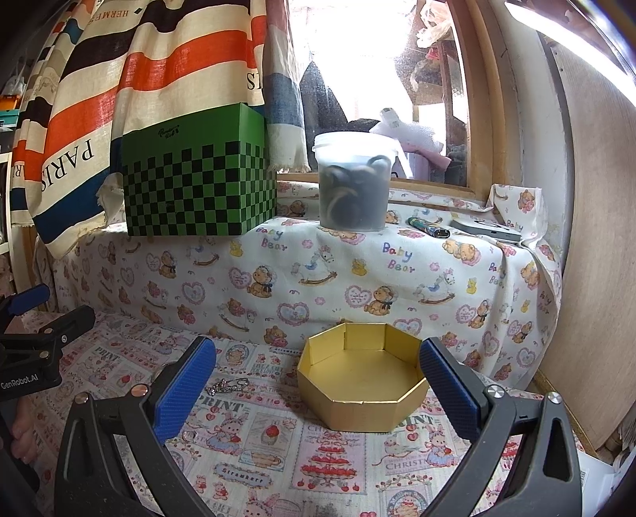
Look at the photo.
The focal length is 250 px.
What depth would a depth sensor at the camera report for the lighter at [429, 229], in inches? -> 10.1
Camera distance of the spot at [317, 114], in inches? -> 23.5
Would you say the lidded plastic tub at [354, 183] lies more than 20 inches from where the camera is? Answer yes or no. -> No
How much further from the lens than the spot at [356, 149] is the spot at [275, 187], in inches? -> 4.3
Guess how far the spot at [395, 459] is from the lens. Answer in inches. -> 5.5
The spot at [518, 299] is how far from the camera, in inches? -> 9.2
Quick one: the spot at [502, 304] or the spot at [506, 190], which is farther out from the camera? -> spot at [506, 190]
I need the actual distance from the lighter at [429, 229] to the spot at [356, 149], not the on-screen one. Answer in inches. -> 4.8
